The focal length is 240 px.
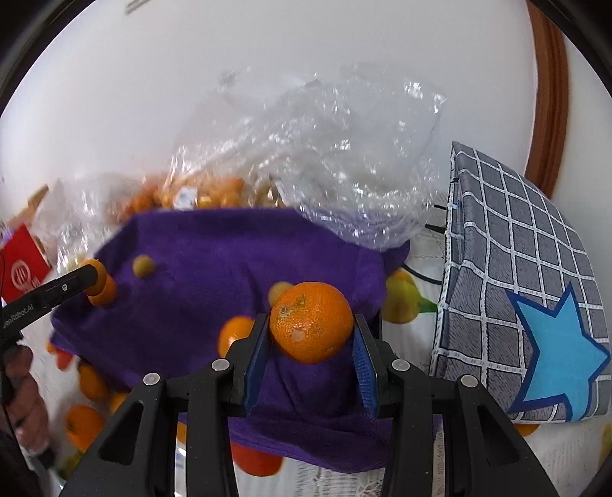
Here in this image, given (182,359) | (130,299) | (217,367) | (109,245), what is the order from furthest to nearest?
(109,245), (130,299), (182,359), (217,367)

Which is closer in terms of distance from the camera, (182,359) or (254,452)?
(254,452)

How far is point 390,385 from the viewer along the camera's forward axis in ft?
0.229

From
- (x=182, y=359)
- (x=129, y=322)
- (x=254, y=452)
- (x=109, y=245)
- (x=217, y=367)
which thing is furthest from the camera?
(x=109, y=245)

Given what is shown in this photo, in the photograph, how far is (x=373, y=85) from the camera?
15.5 centimetres

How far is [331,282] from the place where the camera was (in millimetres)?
208

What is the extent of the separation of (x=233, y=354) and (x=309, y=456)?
0.076m

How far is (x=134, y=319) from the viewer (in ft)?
0.590

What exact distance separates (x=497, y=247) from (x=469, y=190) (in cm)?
6.7

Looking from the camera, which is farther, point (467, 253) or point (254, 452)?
point (467, 253)

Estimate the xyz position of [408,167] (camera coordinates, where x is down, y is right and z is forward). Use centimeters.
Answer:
(-9.0, 9.5, 20.2)

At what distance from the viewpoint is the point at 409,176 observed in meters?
0.207

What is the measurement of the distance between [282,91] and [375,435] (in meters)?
0.427

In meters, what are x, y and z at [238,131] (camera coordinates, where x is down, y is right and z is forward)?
(-0.202, -0.111, 0.318)

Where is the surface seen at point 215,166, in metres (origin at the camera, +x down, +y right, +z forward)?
(-0.150, -0.151, 0.336)

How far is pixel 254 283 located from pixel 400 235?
135mm

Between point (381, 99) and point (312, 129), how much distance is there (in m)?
0.107

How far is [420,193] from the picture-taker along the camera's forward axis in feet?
0.676

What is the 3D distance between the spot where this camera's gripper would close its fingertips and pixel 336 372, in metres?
0.041

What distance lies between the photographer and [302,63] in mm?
277

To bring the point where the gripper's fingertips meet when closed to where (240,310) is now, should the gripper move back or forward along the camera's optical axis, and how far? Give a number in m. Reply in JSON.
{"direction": "forward", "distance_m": 0.057}

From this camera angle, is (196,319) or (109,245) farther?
(109,245)

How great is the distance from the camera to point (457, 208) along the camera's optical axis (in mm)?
222

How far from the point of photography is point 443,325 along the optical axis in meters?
0.150

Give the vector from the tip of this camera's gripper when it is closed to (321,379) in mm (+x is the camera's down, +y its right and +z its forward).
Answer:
(41, 6, 10)

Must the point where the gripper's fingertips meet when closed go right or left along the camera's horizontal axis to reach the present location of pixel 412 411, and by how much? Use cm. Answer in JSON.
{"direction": "right", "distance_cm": 2.8}

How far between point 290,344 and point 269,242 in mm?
167
